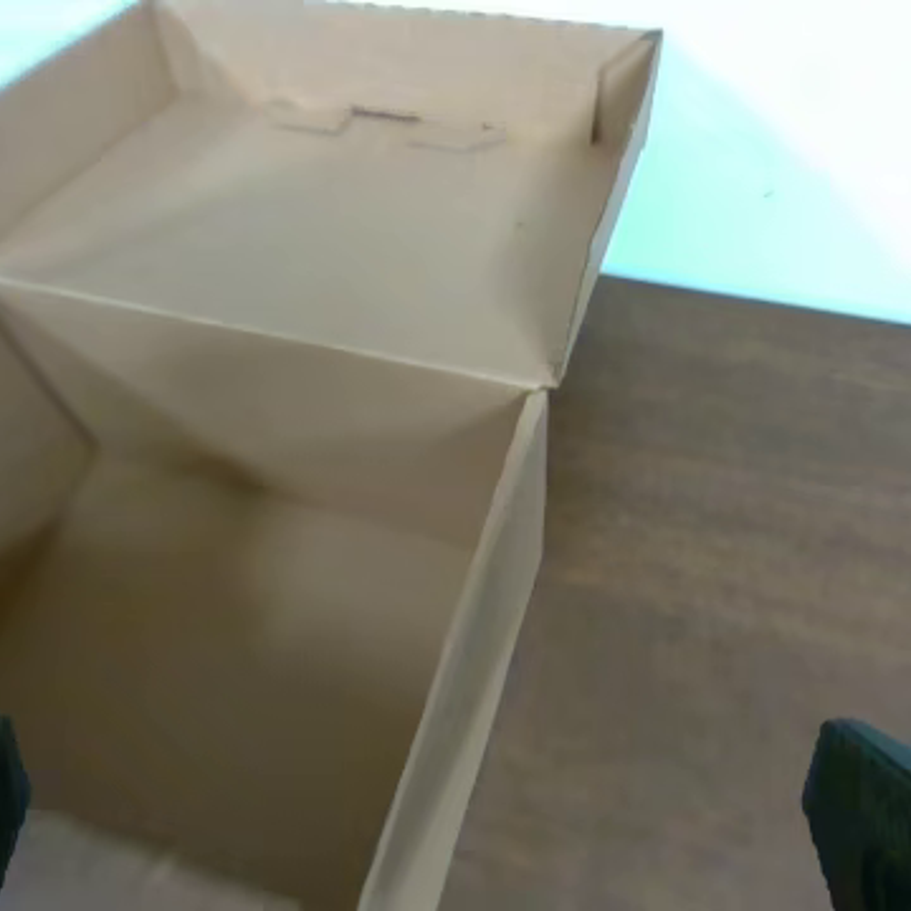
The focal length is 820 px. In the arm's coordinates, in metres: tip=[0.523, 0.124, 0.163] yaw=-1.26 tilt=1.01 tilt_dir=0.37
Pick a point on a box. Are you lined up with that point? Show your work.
Box: at (148, 527)
Where the gripper would land if it went straight down: (474, 895)
Offset right in the image ≈ -0.122 m
Offset up in the image ≈ 0.125 m
Image right, in the arm's axes = (cos(yaw), sin(yaw)) = (cos(-1.26), sin(-1.26)) = (0.306, -0.952)
Image up, in the arm's axes = (-sin(yaw), cos(yaw)) = (0.952, 0.306)
Move = offset right × image right + offset up × image up = -0.122 × (0.306, -0.952) + 0.125 × (0.952, 0.306) = (0.082, 0.154) m
New position = tip + move = (0.523, 0.124) + (0.082, 0.154) = (0.605, 0.278) m
Distance to move = √(0.082² + 0.154²) = 0.174 m
Lined up (within 0.02 m)? 0.174 ≥ 0.02, so no
